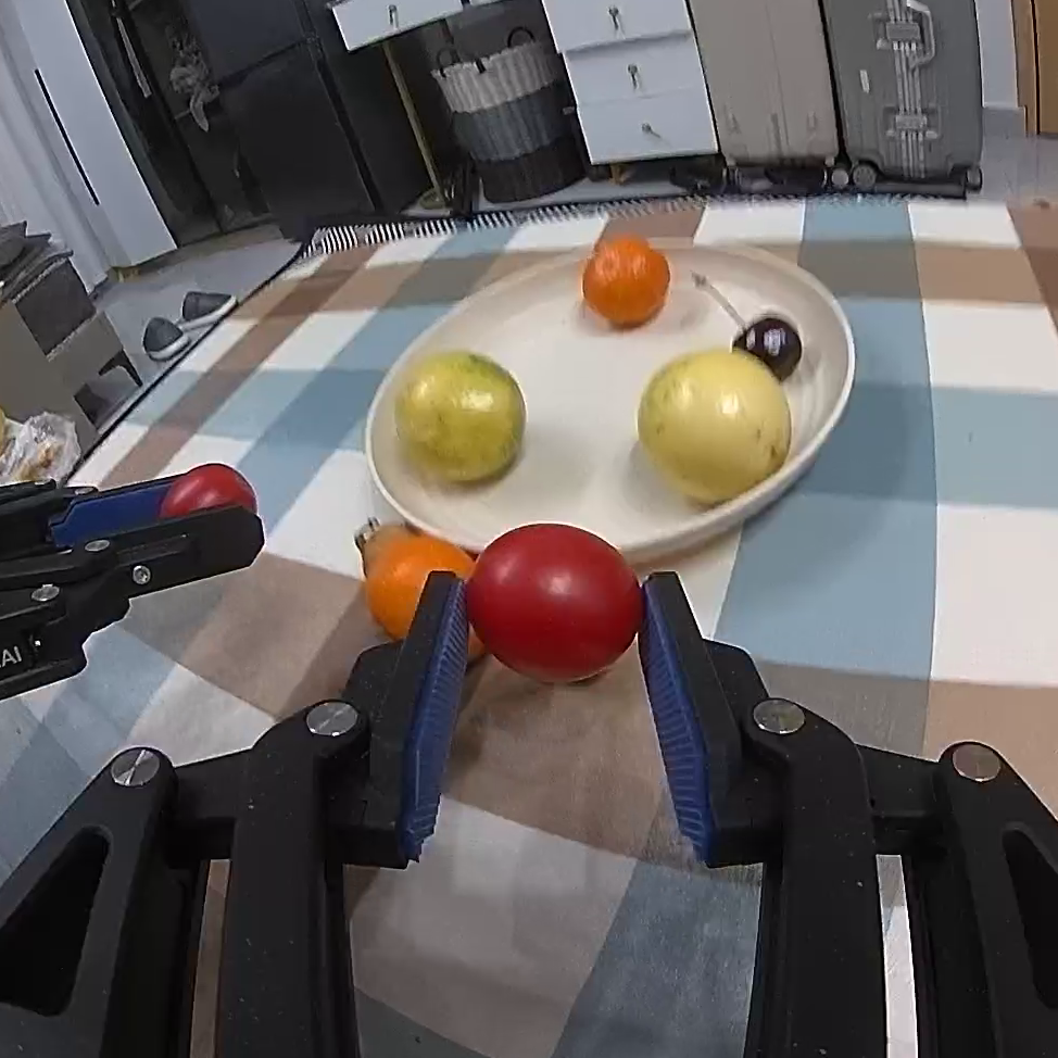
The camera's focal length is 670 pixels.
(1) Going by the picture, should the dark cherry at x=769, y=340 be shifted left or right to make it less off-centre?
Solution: left
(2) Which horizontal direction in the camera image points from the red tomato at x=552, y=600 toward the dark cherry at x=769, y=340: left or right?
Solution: right
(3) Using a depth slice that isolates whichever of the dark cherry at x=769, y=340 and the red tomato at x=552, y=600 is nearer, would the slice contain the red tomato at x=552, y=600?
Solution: yes
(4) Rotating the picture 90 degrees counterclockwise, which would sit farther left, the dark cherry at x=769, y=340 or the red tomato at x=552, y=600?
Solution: the dark cherry
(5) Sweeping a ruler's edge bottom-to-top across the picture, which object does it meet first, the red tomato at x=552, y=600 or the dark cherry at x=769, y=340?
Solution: the red tomato
